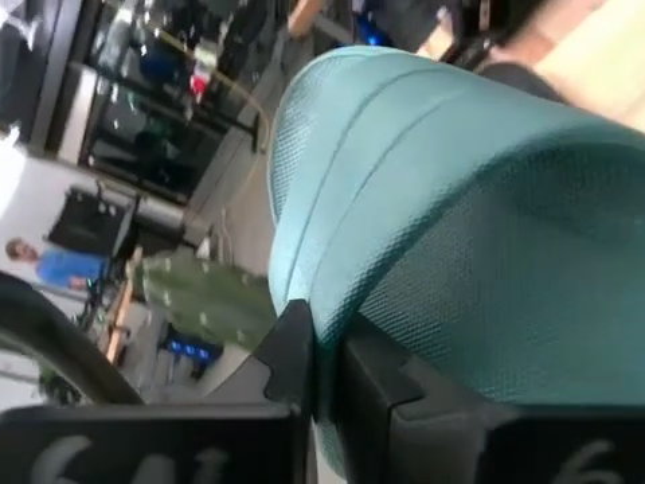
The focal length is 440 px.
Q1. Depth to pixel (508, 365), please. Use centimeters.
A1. 13.0 cm

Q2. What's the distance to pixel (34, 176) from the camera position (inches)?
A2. 195.0 in

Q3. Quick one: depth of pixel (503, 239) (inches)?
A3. 5.3 in

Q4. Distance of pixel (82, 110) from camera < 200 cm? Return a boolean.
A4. False

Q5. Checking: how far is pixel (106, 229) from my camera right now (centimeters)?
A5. 484.1 cm

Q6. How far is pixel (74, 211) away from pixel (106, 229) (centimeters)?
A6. 43.4 cm

